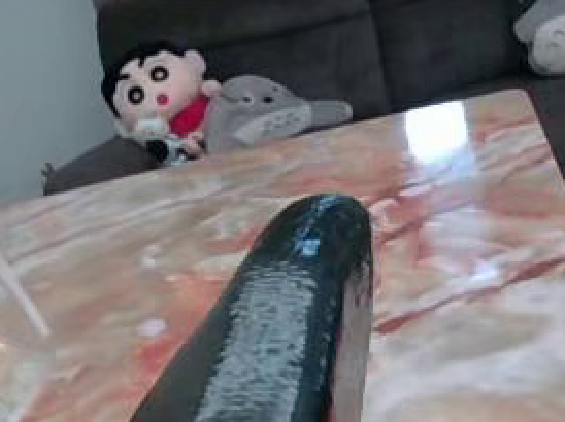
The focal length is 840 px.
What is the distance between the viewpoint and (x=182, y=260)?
2.218 ft

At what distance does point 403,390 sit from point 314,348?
0.338 m

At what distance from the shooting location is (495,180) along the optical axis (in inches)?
25.30

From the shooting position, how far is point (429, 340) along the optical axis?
1.410ft

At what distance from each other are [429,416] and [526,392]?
45 mm

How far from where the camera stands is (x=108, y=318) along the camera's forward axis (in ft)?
1.958

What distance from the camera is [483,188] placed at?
2.082 feet

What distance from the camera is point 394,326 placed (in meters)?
0.457

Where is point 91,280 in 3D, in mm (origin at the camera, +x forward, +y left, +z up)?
(693, 152, -57)

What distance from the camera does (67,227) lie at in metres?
0.889

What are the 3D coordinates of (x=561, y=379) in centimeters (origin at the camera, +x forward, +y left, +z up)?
(35.9, -12.5, -7.6)

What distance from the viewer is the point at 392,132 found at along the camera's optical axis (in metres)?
0.873

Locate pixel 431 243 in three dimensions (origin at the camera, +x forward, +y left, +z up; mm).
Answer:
(555, -100, -22)

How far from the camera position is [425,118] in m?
0.892
